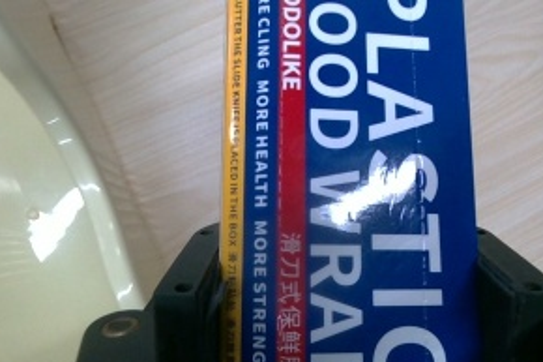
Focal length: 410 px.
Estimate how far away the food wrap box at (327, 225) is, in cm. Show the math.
Physical size ≈ 5.4 cm
Endpoints: (221, 225), (474, 225)
Apparent size = 474 - 221 = 253 px
Distance from the camera = focal length * physical size / apparent size = 410 * 5.4 / 253 = 8.8 cm
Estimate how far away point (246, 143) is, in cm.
8.7
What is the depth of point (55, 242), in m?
0.299
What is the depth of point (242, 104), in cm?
8.9
